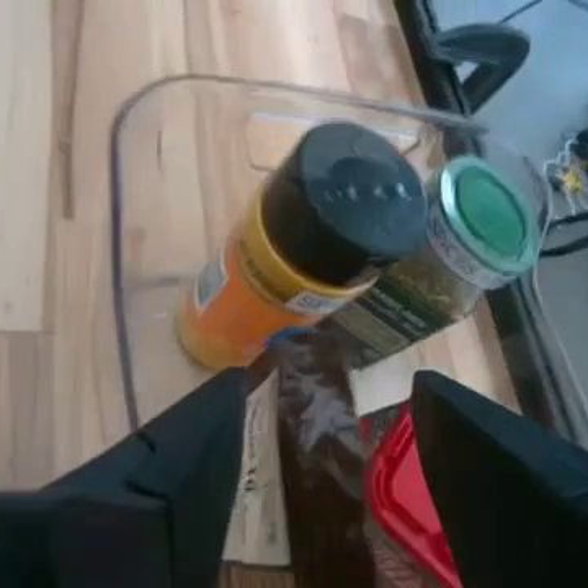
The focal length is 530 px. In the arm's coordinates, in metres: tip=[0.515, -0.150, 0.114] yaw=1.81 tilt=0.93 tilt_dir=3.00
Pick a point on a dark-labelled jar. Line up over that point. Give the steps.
Dark-labelled jar: pixel (301, 449)
Where the gripper would land: (293, 412)
Offset right in the image ≈ 0.003 m
Offset up in the image ≈ -0.008 m
Image right, in the arm's axes = (cos(yaw), sin(yaw)) = (cos(1.81), sin(1.81)) = (-0.237, 0.972)
Image up, in the arm's axes = (-sin(yaw), cos(yaw)) = (-0.972, -0.237)
Move = offset right · image right + offset up · image up = 0.003 · (-0.237, 0.972) + (-0.008) · (-0.972, -0.237) = (0.007, 0.005) m
New position = tip + move = (0.515, -0.150) + (0.007, 0.005) = (0.522, -0.145) m
Length of the move = √(0.007² + 0.005²) = 0.009 m
Lined up before the move (within 0.02 m)? 0.009 < 0.02, so yes
